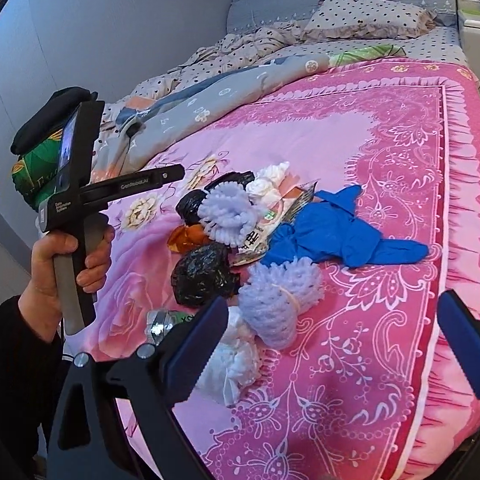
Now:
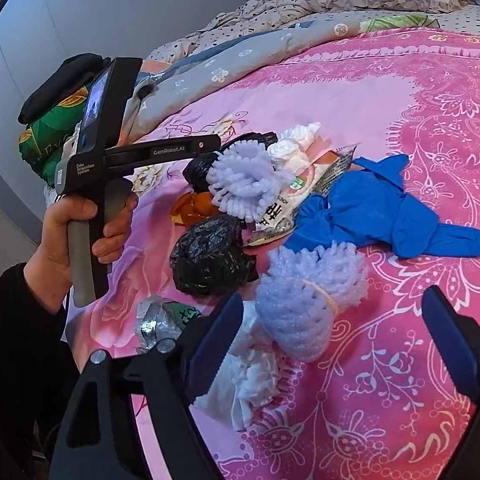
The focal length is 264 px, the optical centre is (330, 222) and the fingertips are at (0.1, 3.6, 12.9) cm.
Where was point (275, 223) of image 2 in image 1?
[253, 247]
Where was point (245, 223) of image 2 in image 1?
[230, 248]
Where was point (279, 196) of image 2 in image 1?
[256, 226]
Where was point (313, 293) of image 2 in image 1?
[279, 292]
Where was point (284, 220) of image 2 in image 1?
[261, 245]
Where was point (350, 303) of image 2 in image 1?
[309, 302]
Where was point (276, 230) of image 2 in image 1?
[254, 252]
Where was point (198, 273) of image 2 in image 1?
[195, 286]
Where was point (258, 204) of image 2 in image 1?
[239, 233]
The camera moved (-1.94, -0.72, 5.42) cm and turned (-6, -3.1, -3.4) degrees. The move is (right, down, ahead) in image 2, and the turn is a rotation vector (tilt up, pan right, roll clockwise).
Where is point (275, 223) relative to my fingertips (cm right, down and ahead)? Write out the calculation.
In image 1: (253, 247)
Lens distortion: small
With the camera's turn undone = (253, 247) rotated by (6, 3.1, 3.4) degrees = (268, 215)
Shift in y = 215 − 223 = -8 px, too small to triangulate
Depth by eye ≈ 20.7 cm
Right of the camera = (x − centre x) × depth / focal length = (275 − 330) × 20.7 / 264 = -4.3 cm
Down from the camera = (y − centre y) × depth / focal length = (223 − 222) × 20.7 / 264 = 0.1 cm
Offset = (right, down, depth) − fingertips = (-4.3, 0.1, 20.7) − (0.1, 3.6, 12.9) = (-4.4, -3.5, 7.8) cm
Would the fingertips close on that exact spot? no
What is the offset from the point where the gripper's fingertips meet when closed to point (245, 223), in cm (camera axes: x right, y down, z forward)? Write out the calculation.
In image 1: (230, 248)
Lens distortion: small
With the camera's turn undone = (230, 248) rotated by (6, 3.1, 3.4) degrees = (246, 215)
Shift in y = 215 − 223 = -8 px, too small to triangulate
Depth by eye ≈ 20.7 cm
Right of the camera ≈ -6.9 cm
Down from the camera ≈ 0.0 cm
Offset = (right, down, depth) − fingertips = (-6.9, 0.0, 20.7) − (0.1, 3.6, 12.9) = (-7.0, -3.6, 7.8) cm
Would the fingertips close on that exact spot? no
